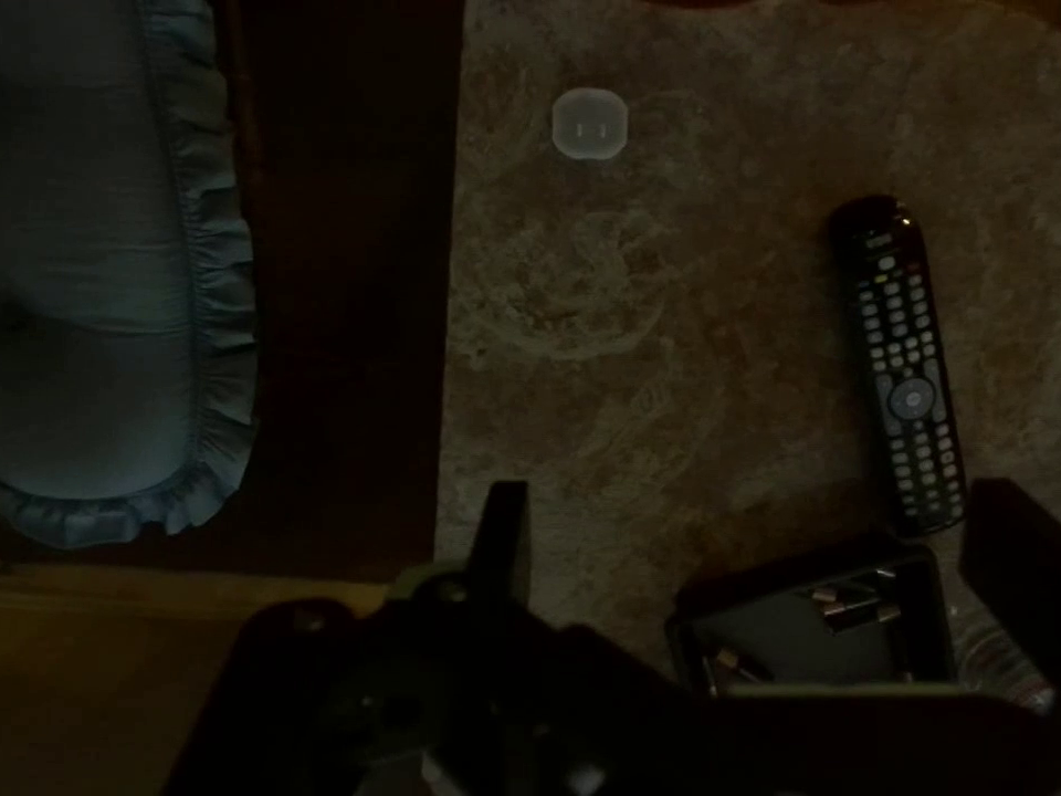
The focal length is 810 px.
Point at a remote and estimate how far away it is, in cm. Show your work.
Pixel: (904, 366)
Edges: (867, 198), (938, 531)
Apparent size = √((938 - 867)² + (531 - 198)²) = 340 px
Actual size ≈ 20.1 cm
Distance = focal length · actual size / apparent size = 810 · 20.1 / 340 = 47.9 cm
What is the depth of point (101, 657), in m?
0.975
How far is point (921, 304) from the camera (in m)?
0.439
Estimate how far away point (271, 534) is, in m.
1.143
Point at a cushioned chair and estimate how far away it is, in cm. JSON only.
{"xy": [65, 278], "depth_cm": 57.3}
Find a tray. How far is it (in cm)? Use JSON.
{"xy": [931, 597], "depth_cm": 50.0}
